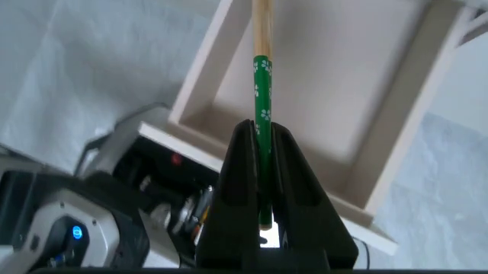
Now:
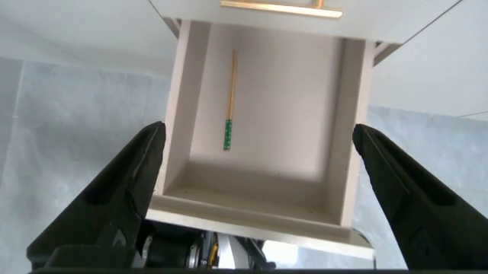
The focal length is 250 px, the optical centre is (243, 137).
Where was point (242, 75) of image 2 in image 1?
[295, 26]
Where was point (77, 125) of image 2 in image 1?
[107, 51]
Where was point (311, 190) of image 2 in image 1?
[334, 170]
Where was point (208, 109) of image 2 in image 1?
[248, 54]
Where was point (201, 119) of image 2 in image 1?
[237, 64]
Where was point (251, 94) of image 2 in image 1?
[298, 50]
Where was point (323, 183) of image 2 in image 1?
[350, 166]
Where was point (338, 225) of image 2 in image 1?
[362, 209]
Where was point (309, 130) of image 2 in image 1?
[352, 105]
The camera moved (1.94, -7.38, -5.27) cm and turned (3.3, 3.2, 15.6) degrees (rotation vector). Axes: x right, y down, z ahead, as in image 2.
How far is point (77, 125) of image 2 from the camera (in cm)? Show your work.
Match in image 1: (107, 51)
Lens distortion: small
Without the rotation = (107, 51) rotated by (-3.3, -3.2, -15.6) degrees = (74, 106)
Parallax in y = 106 - 125 = -19 px
Pixels from centre = 106 - 137 = -31 px
Depth = (focal length * move down - pixels from centre * move ahead) / parallax = (250 * (-7.38) - (-31) * (-5.27)) / (-19) = (-1845 - 163.37) / (-19) = -2008.37 / (-19) = 105.7 cm
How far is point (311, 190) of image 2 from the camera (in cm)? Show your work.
Match in image 1: (334, 170)
Lens distortion: small
Without the rotation = (334, 170) rotated by (-3.3, -3.2, -15.6) degrees = (326, 160)
Parallax in y = 160 - 190 = -30 px
Pixels from centre = 160 - 137 = 23 px
Depth = (focal length * move down - pixels from centre * move ahead) / parallax = (250 * (-7.38) - 23 * (-5.27)) / (-30) = (-1845 - (-121.21)) / (-30) = -1723.79 / (-30) = 57.5 cm
